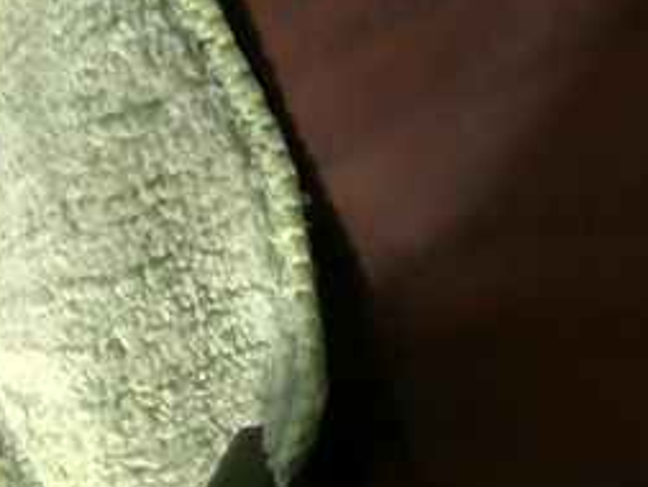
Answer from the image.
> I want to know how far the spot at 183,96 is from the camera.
Maybe 0.078 m.
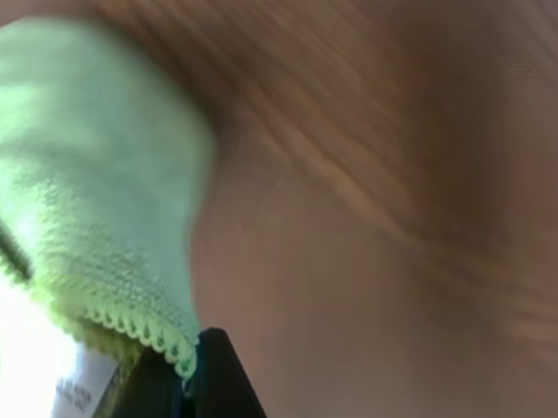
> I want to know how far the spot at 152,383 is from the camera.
Maybe 0.072 m.
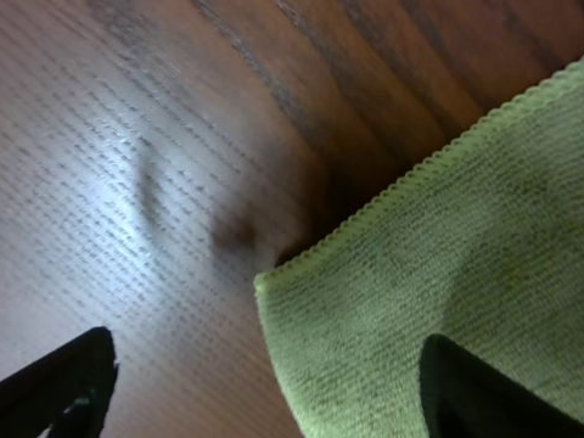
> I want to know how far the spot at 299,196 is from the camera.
Maybe 0.113 m.
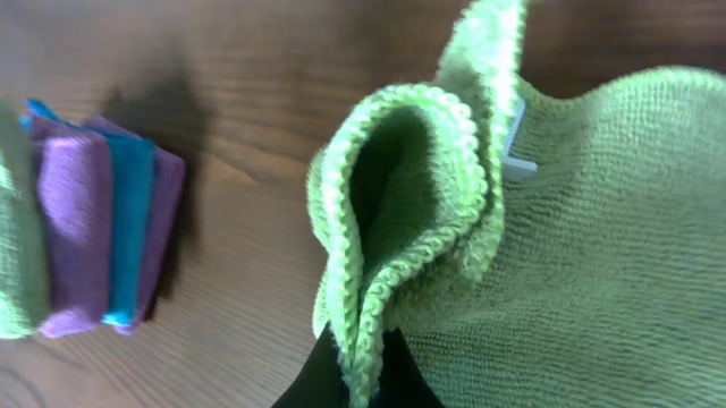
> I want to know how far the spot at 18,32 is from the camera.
Maybe 0.474 m.
